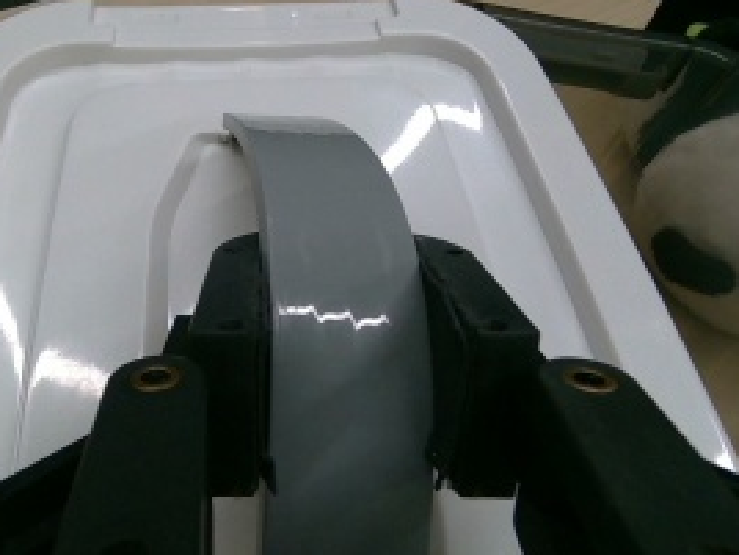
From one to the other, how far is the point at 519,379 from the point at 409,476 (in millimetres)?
20

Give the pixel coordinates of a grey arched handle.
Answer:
(326, 230)

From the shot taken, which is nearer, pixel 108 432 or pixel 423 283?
pixel 108 432

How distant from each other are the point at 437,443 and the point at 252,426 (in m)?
0.026

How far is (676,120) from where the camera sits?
0.950 feet

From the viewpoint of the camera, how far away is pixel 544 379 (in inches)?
2.91

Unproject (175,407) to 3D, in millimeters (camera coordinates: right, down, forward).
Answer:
(-21, 14, 63)

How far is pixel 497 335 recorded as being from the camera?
0.252 feet

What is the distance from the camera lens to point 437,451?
85 mm

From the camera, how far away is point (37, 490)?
0.203 ft

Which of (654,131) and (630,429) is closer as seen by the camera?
(630,429)

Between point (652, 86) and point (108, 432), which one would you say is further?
point (652, 86)

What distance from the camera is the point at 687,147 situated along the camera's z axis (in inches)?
11.23

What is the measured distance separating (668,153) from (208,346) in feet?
0.914

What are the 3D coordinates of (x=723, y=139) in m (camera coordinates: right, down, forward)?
(0.149, -0.059, 0.273)

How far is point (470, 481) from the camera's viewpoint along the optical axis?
8.2 cm

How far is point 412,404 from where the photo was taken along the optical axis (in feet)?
0.283
